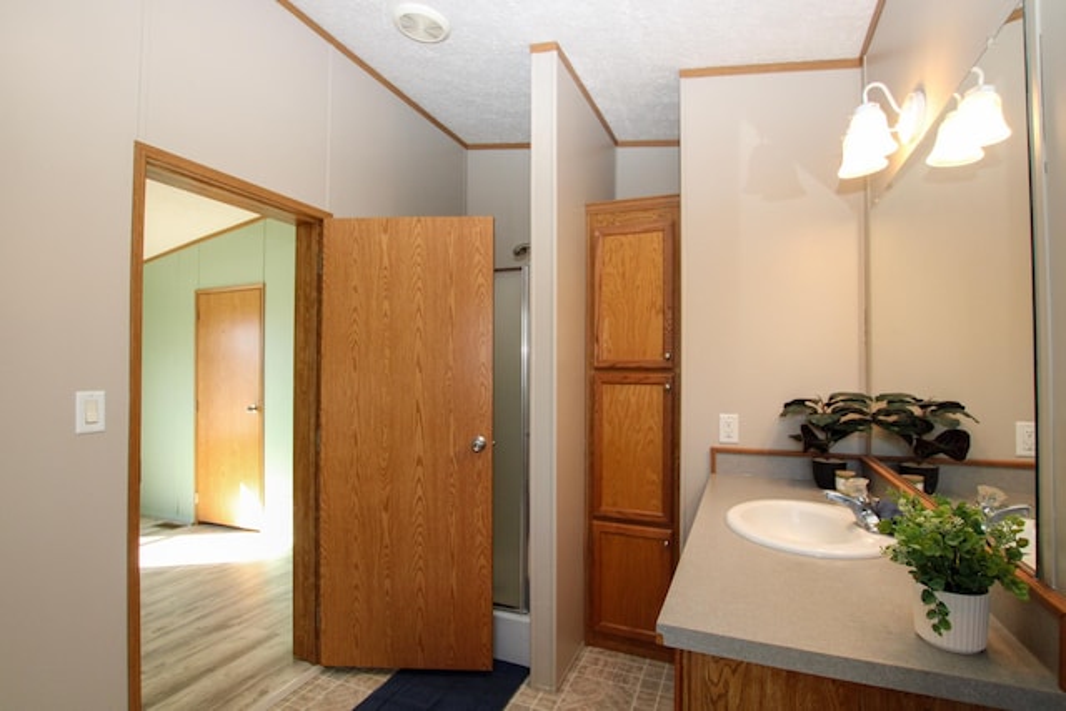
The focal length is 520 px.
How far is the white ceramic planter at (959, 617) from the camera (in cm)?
77.8
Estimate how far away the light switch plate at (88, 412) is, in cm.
132.1
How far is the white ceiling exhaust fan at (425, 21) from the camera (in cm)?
194.4
